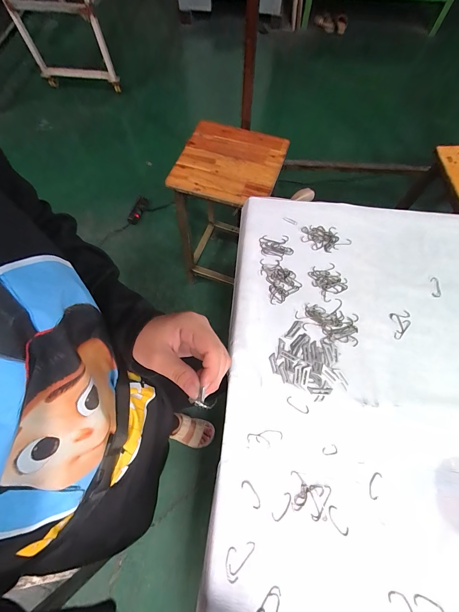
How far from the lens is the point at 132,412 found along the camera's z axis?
31.1cm

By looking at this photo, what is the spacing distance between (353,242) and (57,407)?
1.677ft

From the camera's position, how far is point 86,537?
0.281 m

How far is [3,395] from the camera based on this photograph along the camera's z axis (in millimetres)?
154

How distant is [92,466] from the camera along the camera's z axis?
0.249m

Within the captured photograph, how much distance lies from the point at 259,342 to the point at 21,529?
326mm

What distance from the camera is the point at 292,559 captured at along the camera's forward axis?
331 mm

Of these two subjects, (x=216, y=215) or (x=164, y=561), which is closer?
(x=164, y=561)

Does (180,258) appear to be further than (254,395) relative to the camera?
Yes

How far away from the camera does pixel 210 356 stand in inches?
8.99

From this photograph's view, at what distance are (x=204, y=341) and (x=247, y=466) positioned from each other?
23.1 centimetres

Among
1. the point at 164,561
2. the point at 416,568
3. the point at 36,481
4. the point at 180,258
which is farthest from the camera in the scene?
the point at 180,258

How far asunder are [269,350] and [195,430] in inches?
28.91

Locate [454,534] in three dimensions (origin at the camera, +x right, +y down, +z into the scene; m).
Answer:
(0.283, 0.286, 0.345)

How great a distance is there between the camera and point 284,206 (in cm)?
54.0

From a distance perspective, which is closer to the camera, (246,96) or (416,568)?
(416,568)

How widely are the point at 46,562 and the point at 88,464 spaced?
4.91 inches

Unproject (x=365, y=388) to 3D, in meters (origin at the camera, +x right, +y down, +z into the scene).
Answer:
(0.203, 0.123, 0.411)

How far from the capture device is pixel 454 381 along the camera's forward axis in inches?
16.45

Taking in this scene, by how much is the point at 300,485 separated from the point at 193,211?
4.897ft

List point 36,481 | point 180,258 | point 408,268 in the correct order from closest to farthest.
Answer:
point 36,481, point 408,268, point 180,258

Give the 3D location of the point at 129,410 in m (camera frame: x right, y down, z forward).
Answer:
(-0.113, 0.118, 0.310)

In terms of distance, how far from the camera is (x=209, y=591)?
315 millimetres
